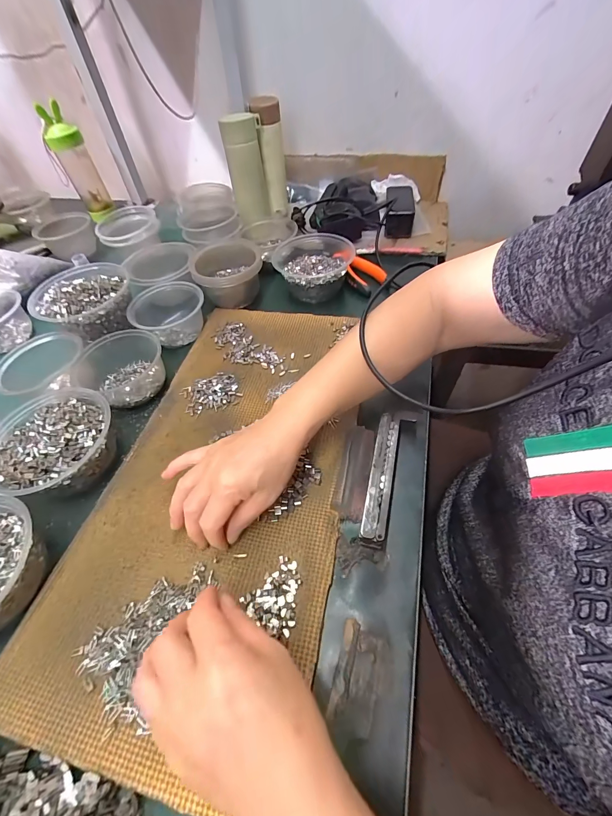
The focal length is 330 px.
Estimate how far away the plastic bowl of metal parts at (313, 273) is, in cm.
58.6
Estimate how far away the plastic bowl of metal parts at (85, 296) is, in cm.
52.7
